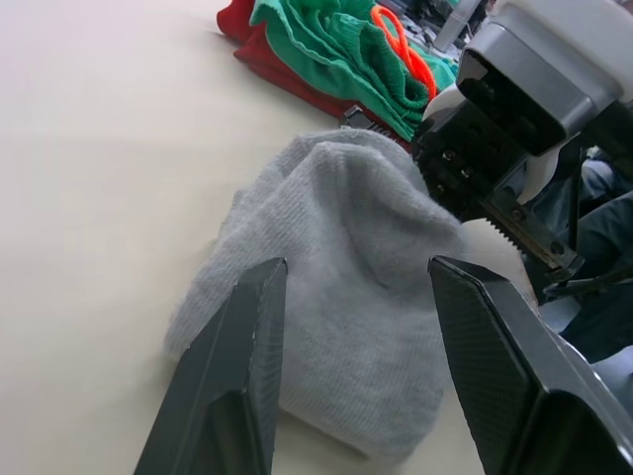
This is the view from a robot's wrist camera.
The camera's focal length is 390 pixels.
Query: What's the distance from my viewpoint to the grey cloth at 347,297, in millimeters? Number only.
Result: 121
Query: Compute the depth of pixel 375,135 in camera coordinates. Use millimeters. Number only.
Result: 137
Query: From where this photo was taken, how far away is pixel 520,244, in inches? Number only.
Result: 5.8
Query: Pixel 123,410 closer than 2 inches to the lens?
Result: no
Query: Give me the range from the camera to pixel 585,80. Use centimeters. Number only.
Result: 9.7
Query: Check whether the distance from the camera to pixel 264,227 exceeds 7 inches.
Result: no
